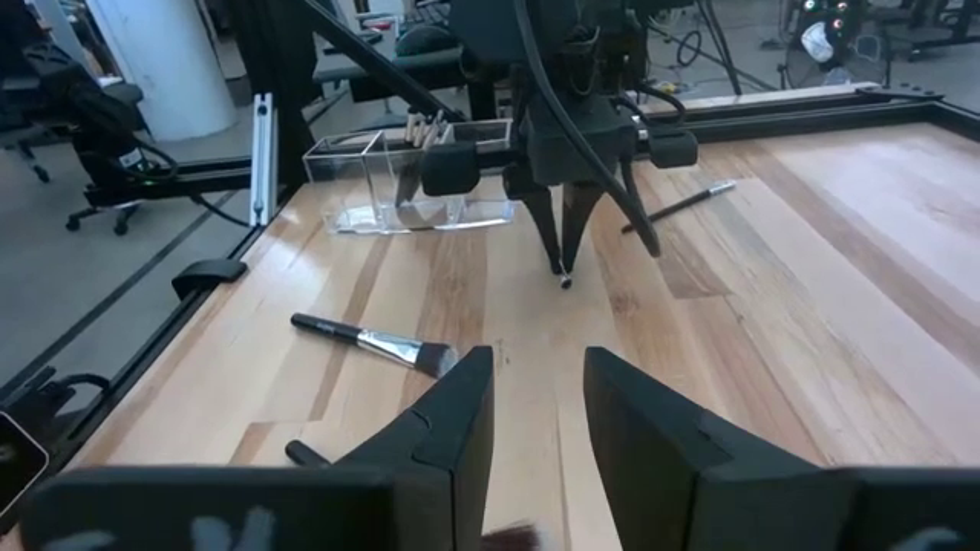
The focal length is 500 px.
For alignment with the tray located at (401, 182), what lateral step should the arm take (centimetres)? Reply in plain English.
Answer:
About 9.0cm to the left.
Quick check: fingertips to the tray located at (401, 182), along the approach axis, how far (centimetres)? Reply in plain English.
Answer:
I'd say 34.4cm.
